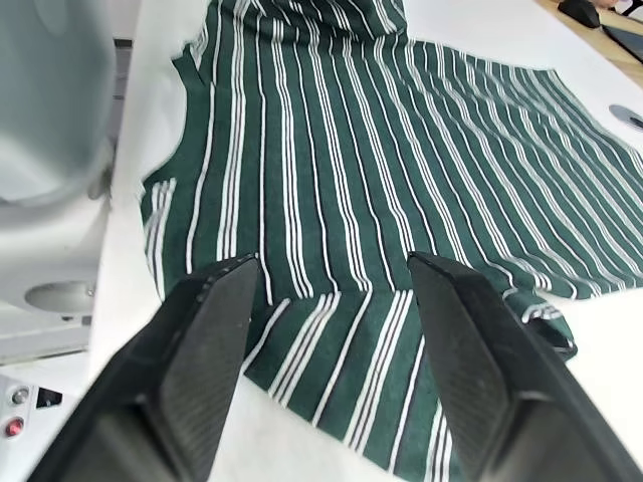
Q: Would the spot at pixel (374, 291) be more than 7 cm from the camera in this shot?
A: yes
